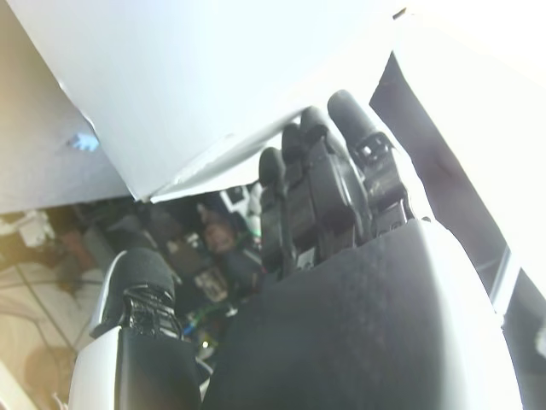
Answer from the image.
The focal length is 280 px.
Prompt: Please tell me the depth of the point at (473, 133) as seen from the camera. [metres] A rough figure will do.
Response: ~0.40 metres.

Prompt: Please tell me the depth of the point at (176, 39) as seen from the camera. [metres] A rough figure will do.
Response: ~0.11 metres.

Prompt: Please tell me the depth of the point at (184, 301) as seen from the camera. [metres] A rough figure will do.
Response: ~2.30 metres.

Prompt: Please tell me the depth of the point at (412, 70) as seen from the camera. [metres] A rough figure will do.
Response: ~0.41 metres.

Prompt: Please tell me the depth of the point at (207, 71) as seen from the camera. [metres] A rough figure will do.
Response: ~0.11 metres.

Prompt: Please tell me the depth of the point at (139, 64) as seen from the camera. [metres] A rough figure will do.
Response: ~0.12 metres.

